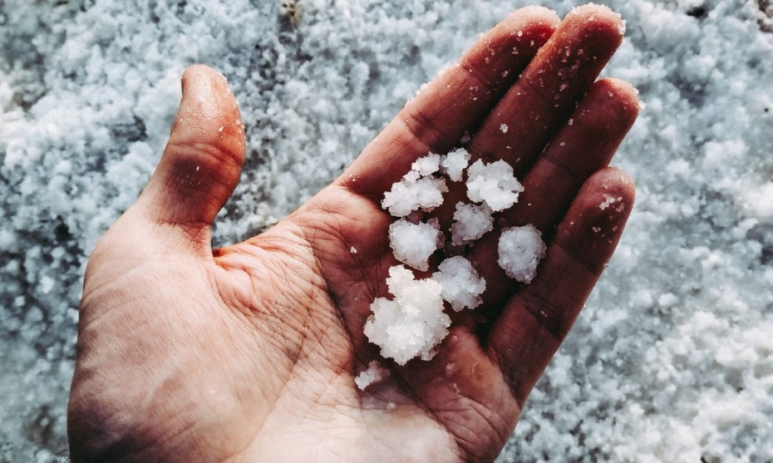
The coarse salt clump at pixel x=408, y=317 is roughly 0.027 m across.
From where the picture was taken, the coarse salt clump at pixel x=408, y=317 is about 0.278 m away.
